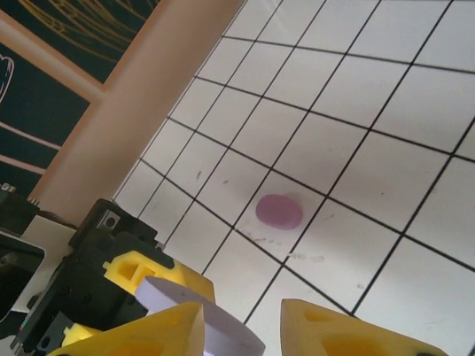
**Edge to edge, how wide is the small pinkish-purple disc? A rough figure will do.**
59 mm

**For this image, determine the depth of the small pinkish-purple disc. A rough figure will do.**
435 mm

